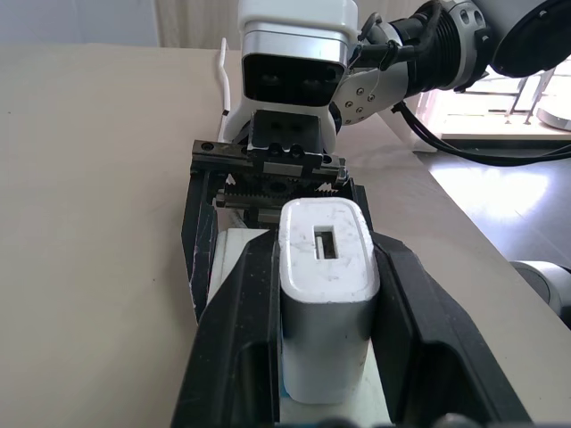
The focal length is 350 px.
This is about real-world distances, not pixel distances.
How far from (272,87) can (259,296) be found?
102mm

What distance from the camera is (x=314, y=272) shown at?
79mm

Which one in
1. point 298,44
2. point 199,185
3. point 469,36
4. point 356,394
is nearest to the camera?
point 356,394

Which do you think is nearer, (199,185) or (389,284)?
(389,284)

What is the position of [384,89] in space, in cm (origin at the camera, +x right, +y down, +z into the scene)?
(7.1, -9.0, 25.3)

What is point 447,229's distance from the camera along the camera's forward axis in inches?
9.09

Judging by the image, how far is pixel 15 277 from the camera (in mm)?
180

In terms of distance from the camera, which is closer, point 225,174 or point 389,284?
point 389,284

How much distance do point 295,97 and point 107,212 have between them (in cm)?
14.7

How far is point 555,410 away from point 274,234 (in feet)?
0.459

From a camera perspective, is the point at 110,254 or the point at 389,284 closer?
the point at 389,284

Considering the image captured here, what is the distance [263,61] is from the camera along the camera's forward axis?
0.129m

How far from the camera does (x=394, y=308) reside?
0.067m

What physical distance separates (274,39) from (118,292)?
0.137 meters

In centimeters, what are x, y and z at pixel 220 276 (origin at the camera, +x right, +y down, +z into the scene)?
(-2.3, 2.2, 12.6)

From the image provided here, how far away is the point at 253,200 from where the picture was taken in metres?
0.176

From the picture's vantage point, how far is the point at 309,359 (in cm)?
8.4

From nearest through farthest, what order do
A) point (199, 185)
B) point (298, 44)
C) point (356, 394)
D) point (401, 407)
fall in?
point (401, 407), point (356, 394), point (298, 44), point (199, 185)

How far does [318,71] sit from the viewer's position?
0.436 feet

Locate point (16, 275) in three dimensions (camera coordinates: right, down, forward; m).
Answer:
(-0.138, 0.032, 0.181)

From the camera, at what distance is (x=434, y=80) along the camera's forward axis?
0.873 ft

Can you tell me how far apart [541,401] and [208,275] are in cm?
14.3
